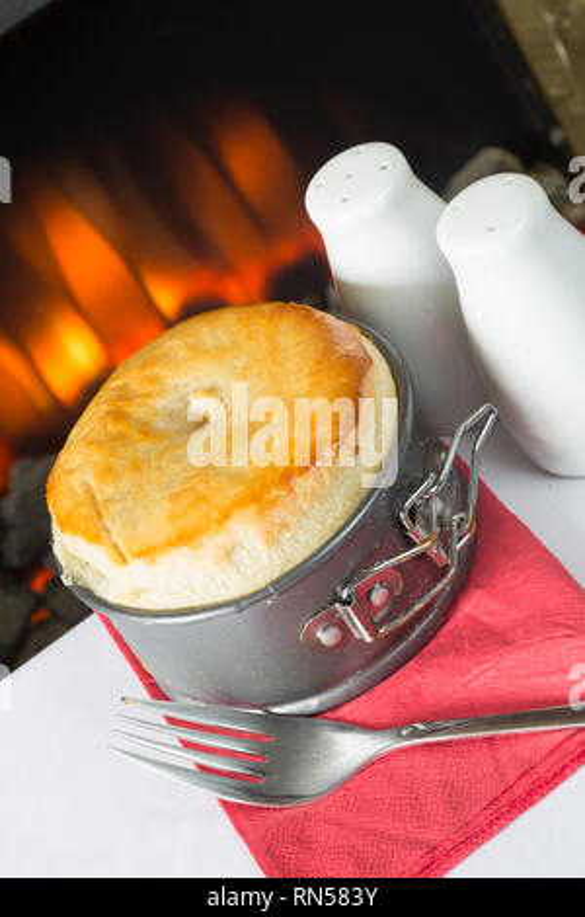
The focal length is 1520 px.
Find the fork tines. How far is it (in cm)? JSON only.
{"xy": [207, 746], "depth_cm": 45.4}
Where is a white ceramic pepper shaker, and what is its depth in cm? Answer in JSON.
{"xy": [396, 272], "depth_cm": 49.5}
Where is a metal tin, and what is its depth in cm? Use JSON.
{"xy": [330, 594], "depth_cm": 43.7}
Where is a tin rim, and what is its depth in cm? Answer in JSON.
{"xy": [312, 557], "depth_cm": 42.7}
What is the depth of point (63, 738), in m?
0.503
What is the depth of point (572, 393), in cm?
47.0
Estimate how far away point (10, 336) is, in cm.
58.6
